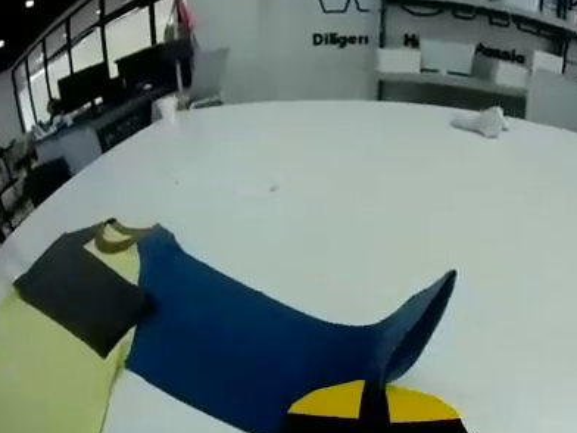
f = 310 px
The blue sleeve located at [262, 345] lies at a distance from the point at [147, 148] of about seven hundred twenty-eight millimetres.
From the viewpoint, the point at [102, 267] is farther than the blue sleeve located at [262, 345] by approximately one hundred twenty-four millimetres.
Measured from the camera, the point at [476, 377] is one hundred eighty-three millimetres away.
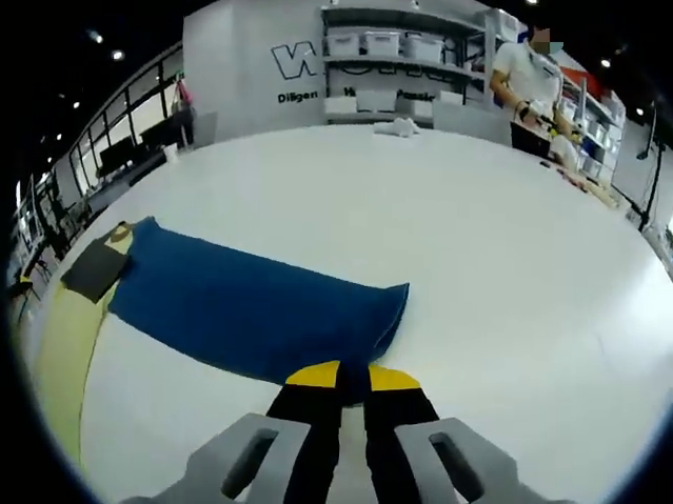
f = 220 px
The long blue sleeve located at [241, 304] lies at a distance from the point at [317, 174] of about two hundred sixty-four millimetres.
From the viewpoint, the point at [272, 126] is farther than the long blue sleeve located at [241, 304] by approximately two thousand fifty millimetres.
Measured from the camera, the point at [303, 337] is one hundred thirty-four millimetres away.
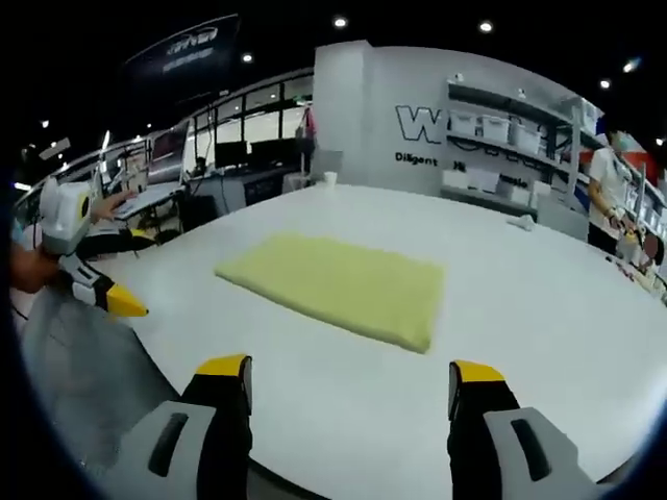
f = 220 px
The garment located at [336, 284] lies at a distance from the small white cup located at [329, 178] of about eight hundred sixty-three millimetres.
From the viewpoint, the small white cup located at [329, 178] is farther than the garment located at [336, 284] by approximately seven hundred thirty-one millimetres.
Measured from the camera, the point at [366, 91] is two thousand eighty-nine millimetres away.
